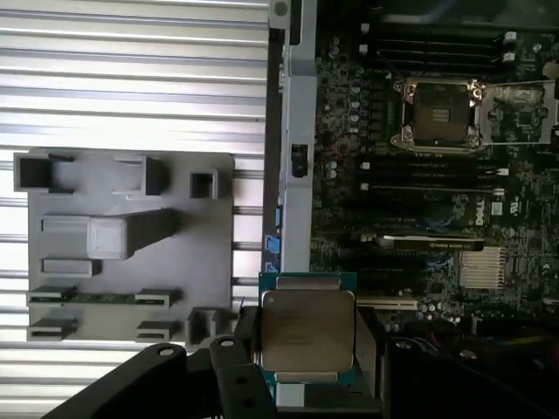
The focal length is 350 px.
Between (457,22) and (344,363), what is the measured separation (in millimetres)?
354

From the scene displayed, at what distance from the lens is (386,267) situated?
365 mm

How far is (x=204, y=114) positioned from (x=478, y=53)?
292 millimetres

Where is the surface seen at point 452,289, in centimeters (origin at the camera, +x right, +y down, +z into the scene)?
(18.5, 8.1, 36.9)

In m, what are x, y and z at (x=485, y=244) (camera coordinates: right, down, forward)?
(0.220, 0.033, 0.367)

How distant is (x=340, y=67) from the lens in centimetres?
35.1

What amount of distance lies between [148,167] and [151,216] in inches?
2.26

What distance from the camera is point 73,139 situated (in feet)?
1.213

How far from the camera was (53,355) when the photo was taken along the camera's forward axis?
1.264 feet

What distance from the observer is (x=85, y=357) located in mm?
387

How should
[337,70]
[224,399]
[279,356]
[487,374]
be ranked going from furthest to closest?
1. [337,70]
2. [279,356]
3. [487,374]
4. [224,399]

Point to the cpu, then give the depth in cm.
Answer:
(307, 330), 15.7 cm

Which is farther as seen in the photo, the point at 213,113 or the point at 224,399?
the point at 213,113

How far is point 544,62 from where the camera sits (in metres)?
0.358

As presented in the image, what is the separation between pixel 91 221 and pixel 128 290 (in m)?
0.166

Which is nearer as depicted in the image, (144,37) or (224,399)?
(224,399)

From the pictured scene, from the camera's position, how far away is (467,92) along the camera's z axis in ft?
1.162

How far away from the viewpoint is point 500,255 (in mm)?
364
